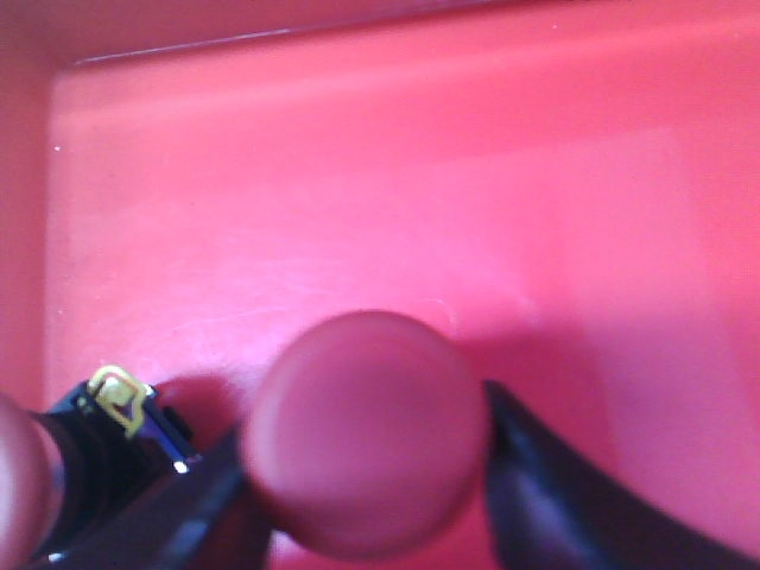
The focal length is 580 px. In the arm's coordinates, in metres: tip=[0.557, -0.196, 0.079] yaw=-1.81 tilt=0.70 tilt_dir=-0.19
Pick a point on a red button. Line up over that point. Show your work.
Red button: at (369, 445)
Spot straight below the gripper: (391, 431)
Offset right in the image ≈ -0.002 m
Offset up in the image ≈ -0.005 m
Image right, in the arm's axes = (cos(yaw), sin(yaw)) = (cos(-1.81), sin(-1.81)) = (-0.237, -0.972)
Image up, in the arm's axes = (-sin(yaw), cos(yaw)) = (0.972, -0.237)
Move = offset right × image right + offset up × image up = -0.002 × (-0.237, -0.972) + (-0.005) × (0.972, -0.237) = (-0.004, 0.003) m
Target = tip + move = (0.557, -0.196) + (-0.004, 0.003) = (0.553, -0.193) m
Length of the move = √((-0.004)² + 0.003²) = 0.005 m
Already lined up (within 0.02 m)? 0.005 < 0.02, so yes
